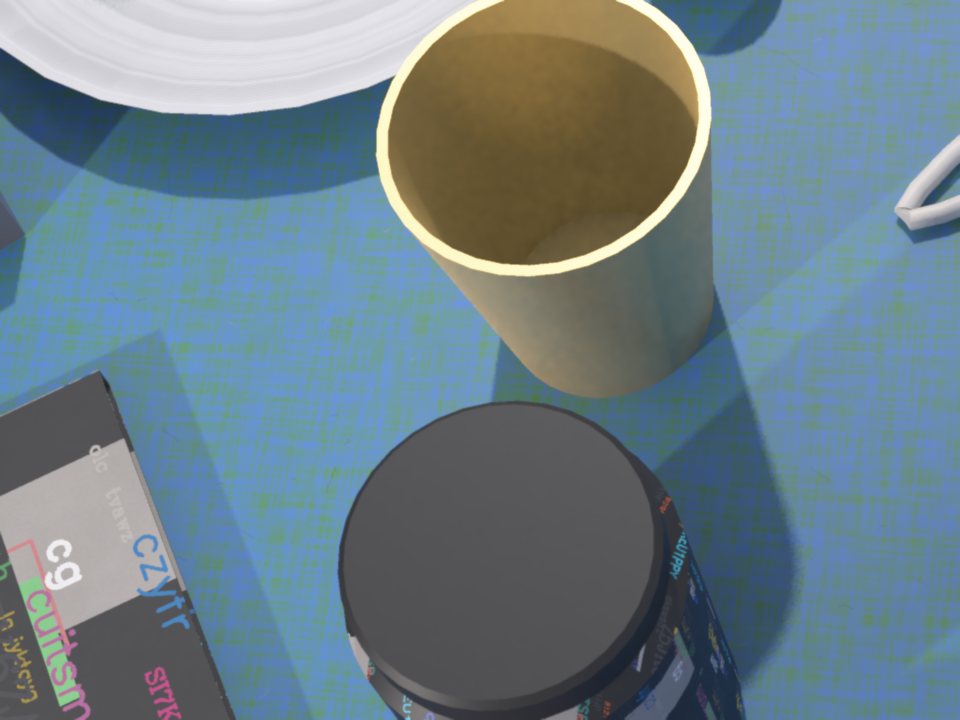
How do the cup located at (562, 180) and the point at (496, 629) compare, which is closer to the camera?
It looks like the point at (496, 629) is nearer.
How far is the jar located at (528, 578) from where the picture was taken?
It's roughly 64.2 centimetres from the lens.
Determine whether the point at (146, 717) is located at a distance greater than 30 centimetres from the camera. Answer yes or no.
yes
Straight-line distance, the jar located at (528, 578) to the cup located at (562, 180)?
Approximately 19.9 centimetres.
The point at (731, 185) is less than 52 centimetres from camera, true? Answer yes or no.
no
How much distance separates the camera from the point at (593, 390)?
Around 79.5 centimetres.
